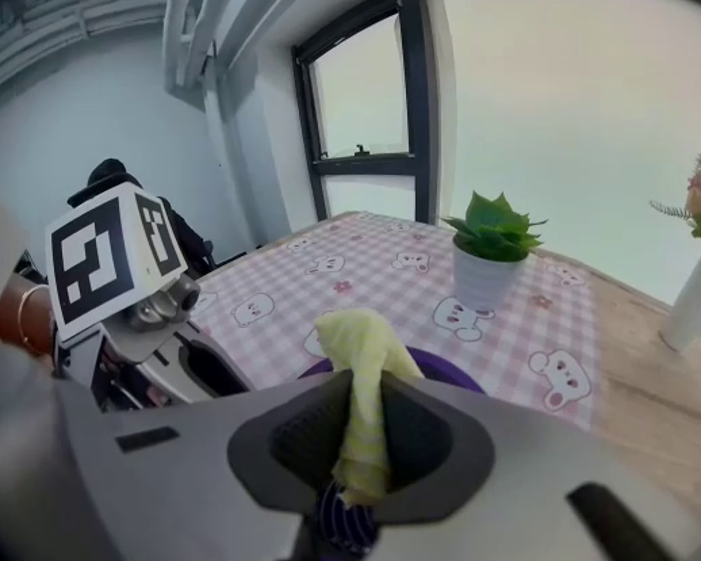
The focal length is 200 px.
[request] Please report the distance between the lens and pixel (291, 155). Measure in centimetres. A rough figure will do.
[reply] 127
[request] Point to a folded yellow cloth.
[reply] (360, 361)
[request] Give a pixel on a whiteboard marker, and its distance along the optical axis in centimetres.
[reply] not in frame
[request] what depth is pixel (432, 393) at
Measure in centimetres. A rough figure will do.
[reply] 8
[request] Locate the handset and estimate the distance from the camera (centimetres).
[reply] not in the image
